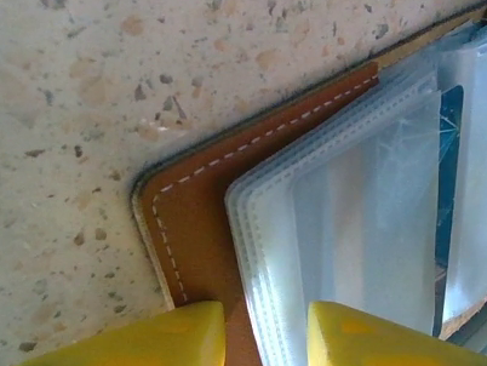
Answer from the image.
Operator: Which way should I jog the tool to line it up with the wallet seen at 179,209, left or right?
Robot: left
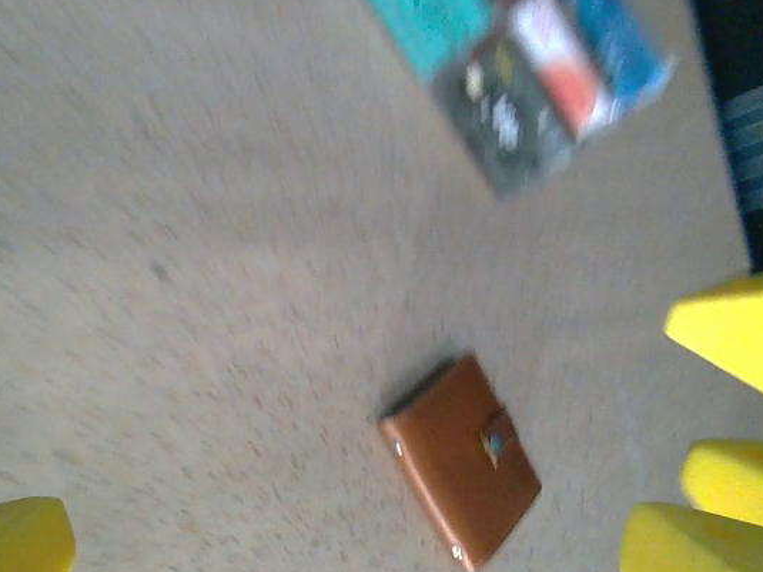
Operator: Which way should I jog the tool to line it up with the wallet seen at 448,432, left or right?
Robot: right
